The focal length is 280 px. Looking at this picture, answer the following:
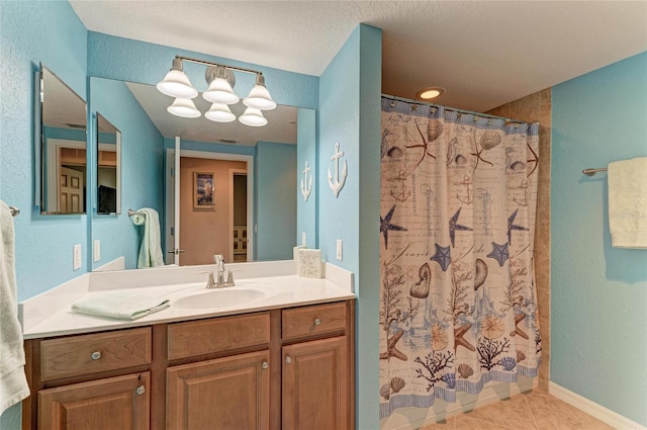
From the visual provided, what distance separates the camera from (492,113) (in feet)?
8.47

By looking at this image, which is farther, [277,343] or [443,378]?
[443,378]

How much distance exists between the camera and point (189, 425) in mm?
1165

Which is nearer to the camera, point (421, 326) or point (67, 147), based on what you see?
point (67, 147)

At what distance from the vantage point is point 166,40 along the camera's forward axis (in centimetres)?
158

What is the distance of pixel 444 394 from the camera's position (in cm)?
177

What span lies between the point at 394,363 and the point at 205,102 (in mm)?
1985

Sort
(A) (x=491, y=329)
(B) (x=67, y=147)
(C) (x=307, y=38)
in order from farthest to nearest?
(A) (x=491, y=329) → (C) (x=307, y=38) → (B) (x=67, y=147)

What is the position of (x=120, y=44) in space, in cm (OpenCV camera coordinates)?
(-113, -95, 155)

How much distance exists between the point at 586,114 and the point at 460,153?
3.12 feet

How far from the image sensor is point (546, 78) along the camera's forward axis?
6.53 ft

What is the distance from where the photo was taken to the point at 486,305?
196 centimetres

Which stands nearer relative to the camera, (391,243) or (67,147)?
(67,147)

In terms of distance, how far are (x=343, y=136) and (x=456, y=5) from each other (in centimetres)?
79

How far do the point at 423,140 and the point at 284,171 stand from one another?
0.95 metres

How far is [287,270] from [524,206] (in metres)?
1.80

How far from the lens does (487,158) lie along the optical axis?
6.44 feet

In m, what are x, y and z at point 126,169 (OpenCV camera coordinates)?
(-1.13, -0.26, 1.60)

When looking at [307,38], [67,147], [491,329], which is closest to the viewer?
[67,147]

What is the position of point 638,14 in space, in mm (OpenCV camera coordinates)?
(1532, -974, 1351)

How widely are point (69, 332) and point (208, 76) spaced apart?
4.65 feet

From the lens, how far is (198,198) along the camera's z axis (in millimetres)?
1768

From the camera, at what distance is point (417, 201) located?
1.73 meters
